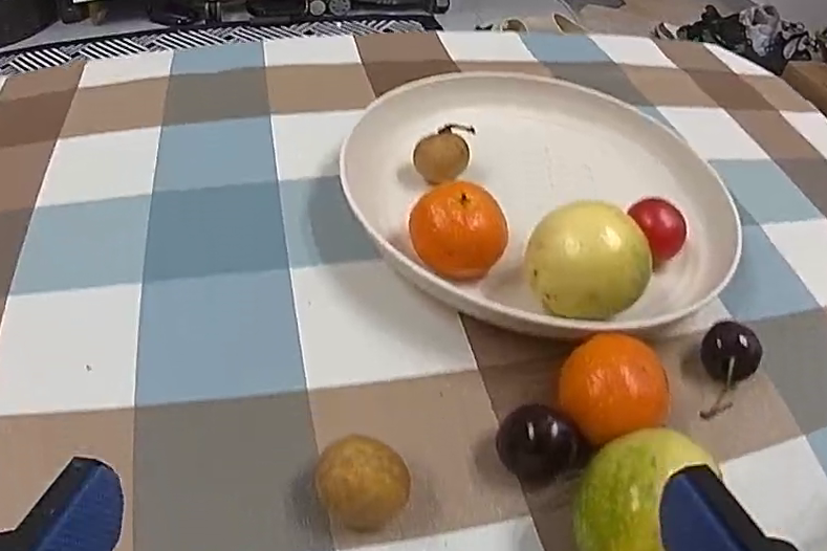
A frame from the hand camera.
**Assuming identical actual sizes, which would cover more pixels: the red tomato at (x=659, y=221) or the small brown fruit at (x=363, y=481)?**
the small brown fruit

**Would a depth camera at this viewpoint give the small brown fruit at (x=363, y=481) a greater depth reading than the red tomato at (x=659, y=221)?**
no

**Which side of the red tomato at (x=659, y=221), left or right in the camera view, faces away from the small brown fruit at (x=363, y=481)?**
right

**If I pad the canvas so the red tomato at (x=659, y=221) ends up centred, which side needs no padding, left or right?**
left

